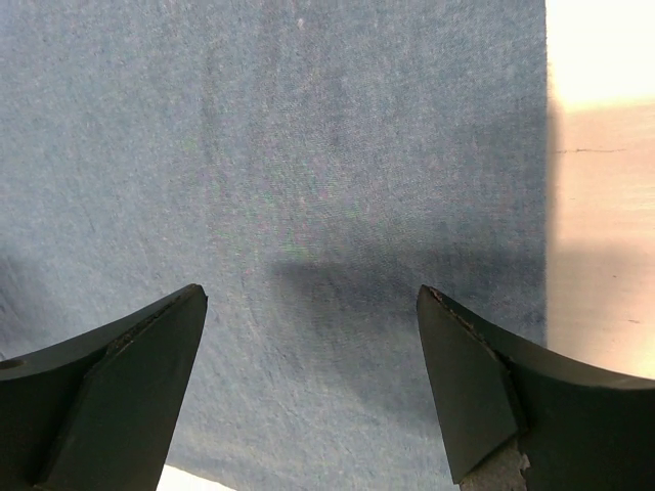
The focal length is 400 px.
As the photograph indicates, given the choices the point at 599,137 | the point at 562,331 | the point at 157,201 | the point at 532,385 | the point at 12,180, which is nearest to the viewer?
the point at 532,385

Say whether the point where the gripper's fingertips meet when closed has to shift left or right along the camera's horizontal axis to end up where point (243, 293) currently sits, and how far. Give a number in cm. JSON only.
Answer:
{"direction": "left", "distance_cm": 3.6}

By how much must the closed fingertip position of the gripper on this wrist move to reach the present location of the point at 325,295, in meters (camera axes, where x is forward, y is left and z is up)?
(0.027, -0.005, -0.003)

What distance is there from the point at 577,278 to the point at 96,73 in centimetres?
22.2

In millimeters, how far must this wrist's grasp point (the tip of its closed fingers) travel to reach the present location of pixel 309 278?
29

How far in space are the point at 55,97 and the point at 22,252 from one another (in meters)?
0.137

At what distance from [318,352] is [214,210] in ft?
0.274

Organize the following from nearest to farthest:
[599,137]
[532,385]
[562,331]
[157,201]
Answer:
[532,385] < [599,137] < [562,331] < [157,201]

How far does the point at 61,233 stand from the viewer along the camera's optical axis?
0.838 feet

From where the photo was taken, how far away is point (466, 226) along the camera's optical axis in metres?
0.138

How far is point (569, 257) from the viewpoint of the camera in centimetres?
12.8

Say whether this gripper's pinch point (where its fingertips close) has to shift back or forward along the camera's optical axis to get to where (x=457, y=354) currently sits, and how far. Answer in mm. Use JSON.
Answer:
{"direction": "back", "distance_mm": 44}

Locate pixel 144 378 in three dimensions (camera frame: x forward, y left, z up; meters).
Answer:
(0.100, 0.046, -0.032)

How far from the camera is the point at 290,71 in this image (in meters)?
0.146

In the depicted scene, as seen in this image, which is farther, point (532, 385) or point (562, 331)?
point (562, 331)

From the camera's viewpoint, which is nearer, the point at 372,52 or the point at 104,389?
the point at 104,389

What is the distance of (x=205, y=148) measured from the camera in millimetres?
177

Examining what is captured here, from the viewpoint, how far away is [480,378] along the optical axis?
9.1 centimetres

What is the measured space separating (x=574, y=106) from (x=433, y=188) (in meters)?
0.047

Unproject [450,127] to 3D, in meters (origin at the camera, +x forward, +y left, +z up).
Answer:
(0.129, -0.040, 0.040)

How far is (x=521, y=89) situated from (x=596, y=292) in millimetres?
69

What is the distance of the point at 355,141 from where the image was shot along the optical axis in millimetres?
145

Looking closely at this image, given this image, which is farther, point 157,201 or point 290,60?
point 157,201

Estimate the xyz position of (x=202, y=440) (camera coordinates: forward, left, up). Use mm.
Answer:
(269, 85, -128)

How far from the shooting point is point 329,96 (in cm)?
14.4

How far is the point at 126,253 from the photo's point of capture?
0.232m

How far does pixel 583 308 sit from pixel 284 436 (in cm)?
16.9
